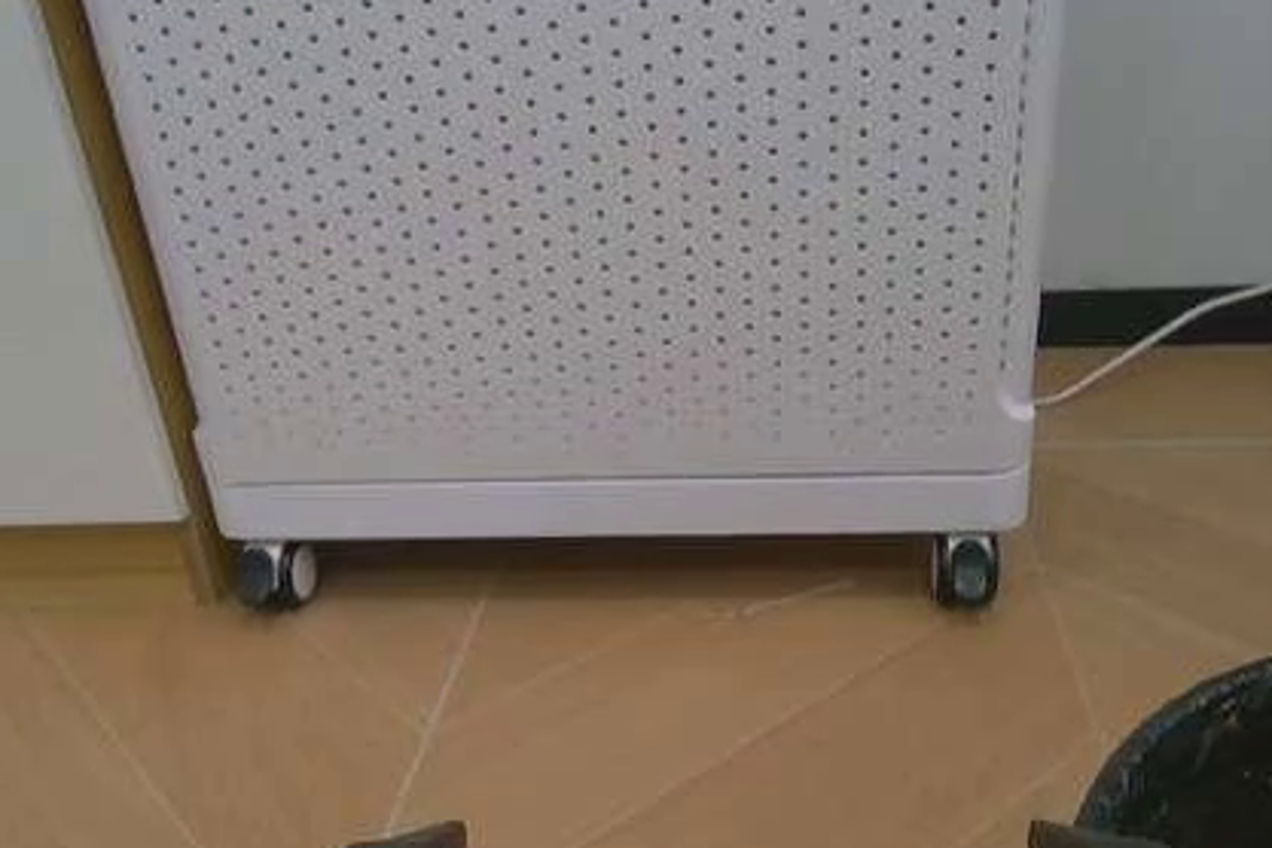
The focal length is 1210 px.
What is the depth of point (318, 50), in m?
0.65
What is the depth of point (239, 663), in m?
0.78
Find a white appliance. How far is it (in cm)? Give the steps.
Location: (593, 163)
Edge pixels: (144, 212), (1038, 212)
Size in the image = 1038 - 144 = 894 px
True size: about 51.6 cm
Depth = focal length * true size / size in the image = 1210 * 51.6 / 894 = 69.8 cm
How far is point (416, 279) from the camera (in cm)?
70.8
